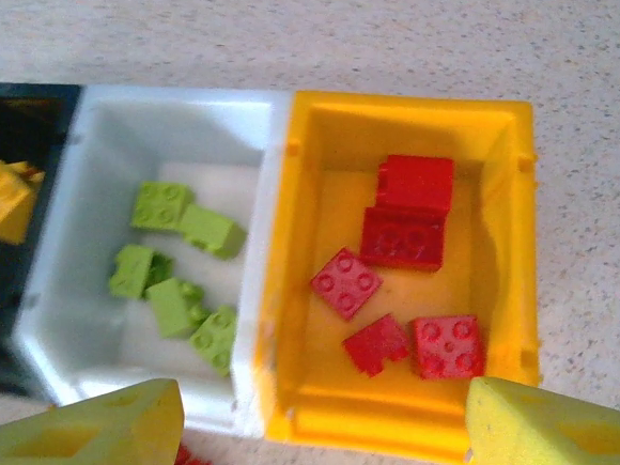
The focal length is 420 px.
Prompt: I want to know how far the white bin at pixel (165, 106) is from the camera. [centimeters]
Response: Approx. 23.4 cm

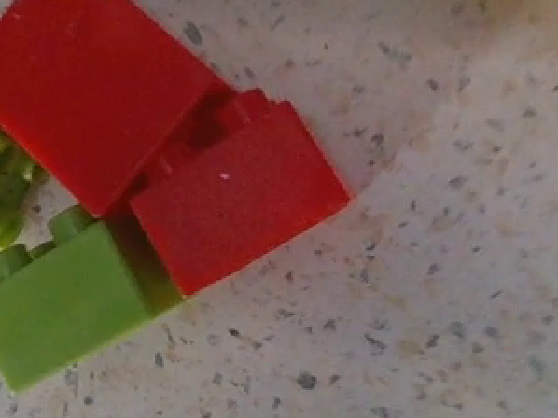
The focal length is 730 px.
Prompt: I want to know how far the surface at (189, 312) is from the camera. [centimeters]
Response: Approx. 15.2 cm

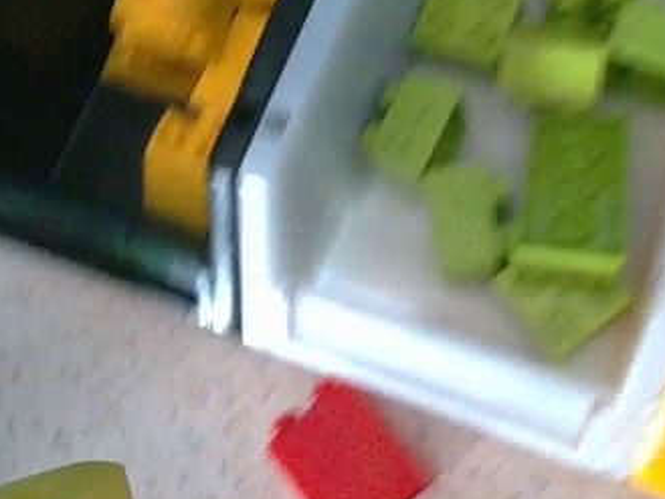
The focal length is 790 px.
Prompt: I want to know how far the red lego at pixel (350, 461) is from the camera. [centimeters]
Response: Approx. 23.4 cm

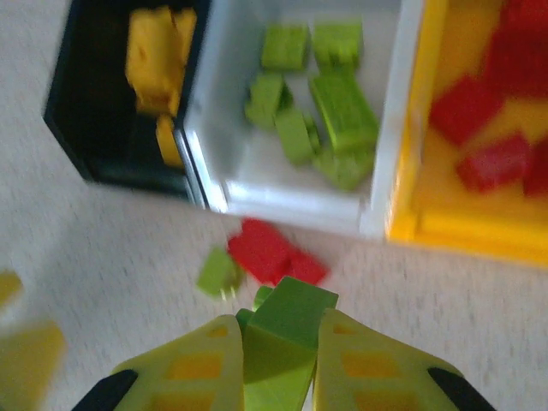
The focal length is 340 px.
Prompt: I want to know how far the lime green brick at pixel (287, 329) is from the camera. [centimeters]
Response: Approx. 8.6 cm

